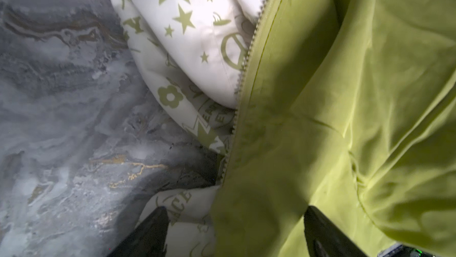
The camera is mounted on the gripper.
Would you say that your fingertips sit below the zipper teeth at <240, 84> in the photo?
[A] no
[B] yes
[B]
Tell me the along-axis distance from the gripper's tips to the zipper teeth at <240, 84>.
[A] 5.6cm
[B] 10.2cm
[A]
